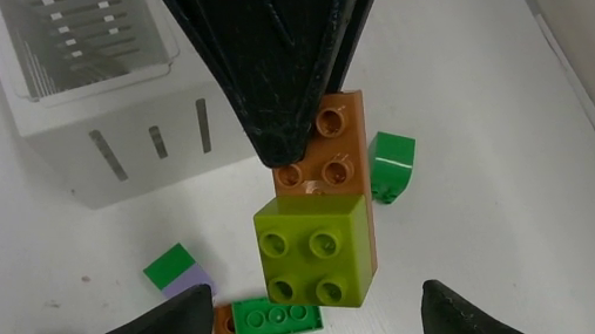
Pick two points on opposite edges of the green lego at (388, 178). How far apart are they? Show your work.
Real size ≈ 5.7 cm
Edges: (386, 203), (393, 135)
Size in the image = sqrt((393 - 386)^2 + (203 - 135)^2) = 68 px
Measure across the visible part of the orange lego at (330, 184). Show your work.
Real size ≈ 3.1 cm
Edges: (276, 190), (370, 181)
Size in the image = sqrt((370 - 276)^2 + (190 - 181)^2) = 94 px
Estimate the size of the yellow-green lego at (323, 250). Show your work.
Real size ≈ 3.5 cm
Edges: (261, 254), (370, 248)
Size in the image = sqrt((370 - 261)^2 + (254 - 248)^2) = 109 px
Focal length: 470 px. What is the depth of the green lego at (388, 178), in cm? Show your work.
Depth = focal length * real size / size in the image = 470 * 5.7 / 68 = 39.4 cm
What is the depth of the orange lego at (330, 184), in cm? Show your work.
Depth = focal length * real size / size in the image = 470 * 3.1 / 94 = 15.5 cm
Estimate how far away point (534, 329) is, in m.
0.40
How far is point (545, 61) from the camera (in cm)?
48.1
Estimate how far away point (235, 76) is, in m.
0.13
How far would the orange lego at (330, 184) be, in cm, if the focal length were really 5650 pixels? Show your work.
Depth = focal length * real size / size in the image = 5650 * 3.1 / 94 = 186.3 cm
